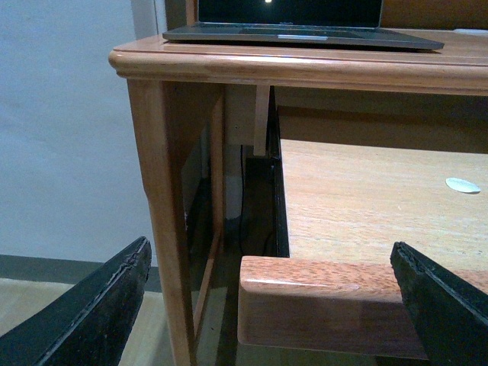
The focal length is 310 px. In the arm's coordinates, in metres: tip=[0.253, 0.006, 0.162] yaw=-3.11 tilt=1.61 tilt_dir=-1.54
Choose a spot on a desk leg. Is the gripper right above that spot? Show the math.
Desk leg: at (155, 129)
Where the gripper would land: (260, 350)
Offset right in the image ≈ -0.103 m
Offset up in the image ≈ 0.244 m
Image right, in the arm's axes = (cos(yaw), sin(yaw)) = (cos(-3.11), sin(-3.11)) = (-1.000, -0.032)
Image up, in the arm's axes = (-sin(yaw), cos(yaw)) = (0.032, -1.000)
Move = offset right · image right + offset up · image up = -0.103 · (-1.000, -0.032) + 0.244 · (0.032, -1.000) = (0.111, -0.241) m
Target = tip + move = (0.253, 0.006) + (0.111, -0.241) = (0.364, -0.235) m
Length of the move = √(0.111² + (-0.241)²) = 0.265 m
Lined up (within 0.02 m)? 0.265 ≥ 0.02, so no
